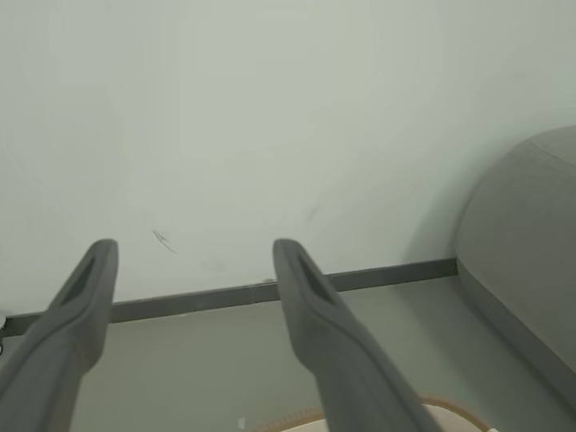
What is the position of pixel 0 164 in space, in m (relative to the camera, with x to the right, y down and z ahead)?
(-0.412, -0.074, 0.493)

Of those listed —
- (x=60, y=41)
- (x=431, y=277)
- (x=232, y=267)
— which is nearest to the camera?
(x=60, y=41)

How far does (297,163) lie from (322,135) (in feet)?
0.189

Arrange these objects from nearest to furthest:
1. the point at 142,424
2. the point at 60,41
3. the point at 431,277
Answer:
the point at 60,41 → the point at 142,424 → the point at 431,277

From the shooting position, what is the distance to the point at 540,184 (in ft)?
1.963

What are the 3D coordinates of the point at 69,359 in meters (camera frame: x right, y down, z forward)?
(-0.040, 0.027, 0.067)

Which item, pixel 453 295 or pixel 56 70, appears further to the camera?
pixel 453 295

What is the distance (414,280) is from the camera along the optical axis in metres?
0.872

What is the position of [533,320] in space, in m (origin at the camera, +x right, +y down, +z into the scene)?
(0.334, 0.144, 0.624)

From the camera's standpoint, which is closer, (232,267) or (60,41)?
(60,41)

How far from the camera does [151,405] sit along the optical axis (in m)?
0.589

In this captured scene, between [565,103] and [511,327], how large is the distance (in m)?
0.369

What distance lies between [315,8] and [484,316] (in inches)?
24.50

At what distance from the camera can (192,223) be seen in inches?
25.52

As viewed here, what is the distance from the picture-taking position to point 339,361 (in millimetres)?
78

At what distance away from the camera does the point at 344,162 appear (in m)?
0.665

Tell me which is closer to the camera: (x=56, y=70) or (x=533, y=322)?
(x=56, y=70)

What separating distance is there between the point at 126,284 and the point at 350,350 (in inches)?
26.64

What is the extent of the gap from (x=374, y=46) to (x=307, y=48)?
3.74 inches

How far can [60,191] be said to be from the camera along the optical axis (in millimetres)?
545

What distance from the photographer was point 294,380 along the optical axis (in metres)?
0.655

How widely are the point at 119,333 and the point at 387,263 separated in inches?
20.86

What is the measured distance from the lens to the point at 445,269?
87.9 cm
